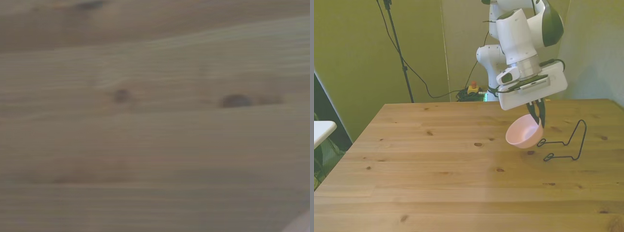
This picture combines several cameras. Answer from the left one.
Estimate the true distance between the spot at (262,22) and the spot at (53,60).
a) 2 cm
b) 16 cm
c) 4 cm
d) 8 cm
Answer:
b)
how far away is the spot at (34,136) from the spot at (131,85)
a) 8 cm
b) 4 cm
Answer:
a)
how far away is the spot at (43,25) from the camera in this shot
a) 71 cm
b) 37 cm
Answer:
b)
